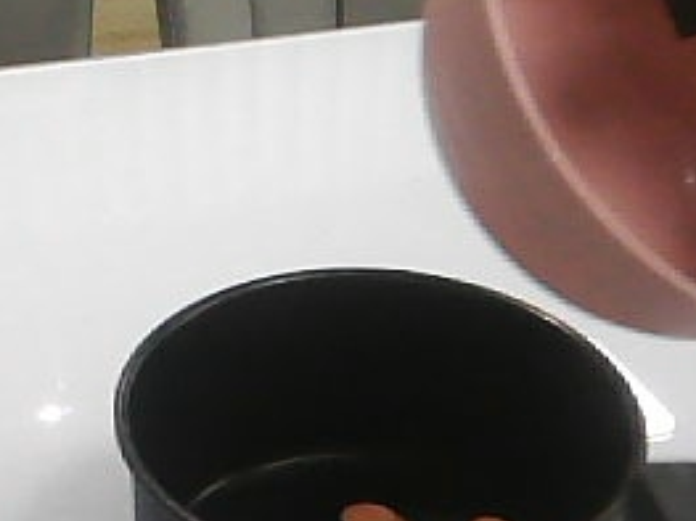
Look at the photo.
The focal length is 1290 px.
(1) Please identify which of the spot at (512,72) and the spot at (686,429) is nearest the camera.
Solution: spot at (512,72)
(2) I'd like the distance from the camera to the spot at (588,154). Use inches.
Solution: 13.5
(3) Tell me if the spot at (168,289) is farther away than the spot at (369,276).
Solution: Yes.
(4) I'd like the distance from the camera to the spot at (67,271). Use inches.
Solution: 25.4
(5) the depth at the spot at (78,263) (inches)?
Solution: 25.6
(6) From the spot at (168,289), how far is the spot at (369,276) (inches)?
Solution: 7.3
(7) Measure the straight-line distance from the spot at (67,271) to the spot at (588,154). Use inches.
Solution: 14.4
